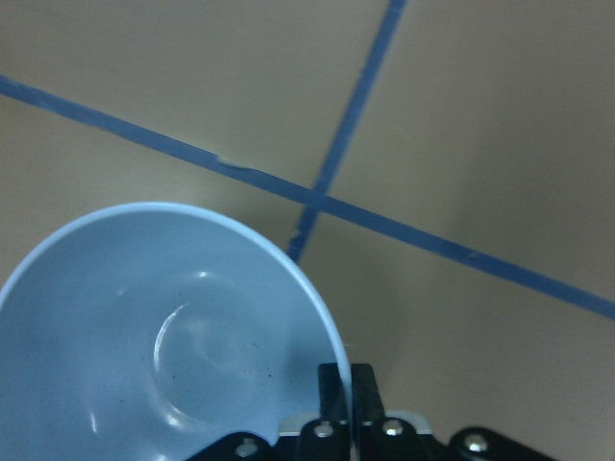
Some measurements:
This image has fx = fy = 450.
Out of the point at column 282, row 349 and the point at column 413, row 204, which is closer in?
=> the point at column 282, row 349
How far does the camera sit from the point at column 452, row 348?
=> 11 inches
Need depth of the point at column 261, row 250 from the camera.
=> 7 inches
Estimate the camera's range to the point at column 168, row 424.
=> 8 inches
